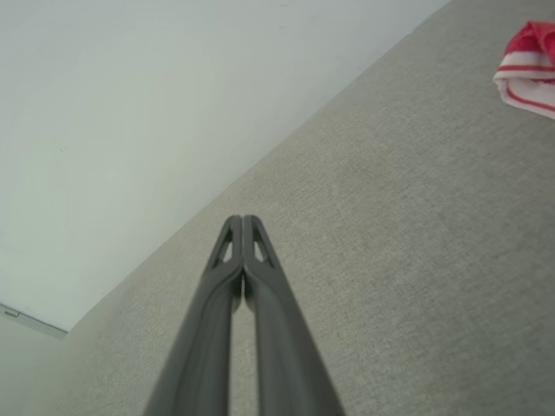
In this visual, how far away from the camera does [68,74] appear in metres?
0.51

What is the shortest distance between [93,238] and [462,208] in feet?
2.65

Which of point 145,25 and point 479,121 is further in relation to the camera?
point 145,25

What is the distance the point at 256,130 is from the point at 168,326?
438 mm

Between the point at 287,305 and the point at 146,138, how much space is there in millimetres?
630

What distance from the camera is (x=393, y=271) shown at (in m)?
0.20

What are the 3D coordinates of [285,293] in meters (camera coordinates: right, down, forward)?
(0.002, 0.020, 0.070)

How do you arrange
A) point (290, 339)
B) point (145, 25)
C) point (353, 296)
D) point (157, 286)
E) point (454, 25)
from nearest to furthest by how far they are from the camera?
point (290, 339) < point (353, 296) < point (454, 25) < point (157, 286) < point (145, 25)

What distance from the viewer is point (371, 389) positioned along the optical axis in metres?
0.17

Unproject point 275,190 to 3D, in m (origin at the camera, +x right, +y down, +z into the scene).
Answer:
(-0.003, -0.022, 0.361)

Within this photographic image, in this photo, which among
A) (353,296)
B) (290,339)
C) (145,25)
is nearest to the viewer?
(290,339)

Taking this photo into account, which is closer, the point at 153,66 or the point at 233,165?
the point at 153,66

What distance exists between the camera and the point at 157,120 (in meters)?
0.58

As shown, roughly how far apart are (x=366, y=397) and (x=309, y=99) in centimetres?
55.6

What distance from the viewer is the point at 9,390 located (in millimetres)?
744

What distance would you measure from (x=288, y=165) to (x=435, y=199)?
20.1 centimetres

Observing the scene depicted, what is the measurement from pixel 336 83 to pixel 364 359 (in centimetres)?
54.8

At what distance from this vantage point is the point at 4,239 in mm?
689

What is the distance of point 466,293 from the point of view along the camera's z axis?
0.17 metres

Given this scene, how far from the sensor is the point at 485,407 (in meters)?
0.14

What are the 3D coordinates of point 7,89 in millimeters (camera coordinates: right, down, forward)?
(-535, -238, 505)

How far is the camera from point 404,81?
0.34 m
